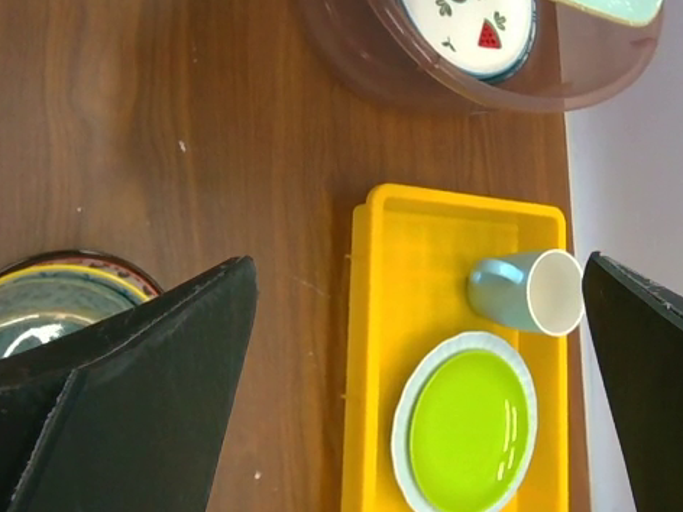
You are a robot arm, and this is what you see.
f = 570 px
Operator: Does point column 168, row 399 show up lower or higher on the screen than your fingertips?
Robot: lower
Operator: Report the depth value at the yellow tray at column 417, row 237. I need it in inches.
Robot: 22.8
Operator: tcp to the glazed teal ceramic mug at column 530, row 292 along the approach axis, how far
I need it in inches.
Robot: 7.6
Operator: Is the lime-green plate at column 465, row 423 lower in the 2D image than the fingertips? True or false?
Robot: true
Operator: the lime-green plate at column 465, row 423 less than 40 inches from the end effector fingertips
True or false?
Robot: true
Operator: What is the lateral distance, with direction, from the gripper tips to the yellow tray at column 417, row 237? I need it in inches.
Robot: left 0.2
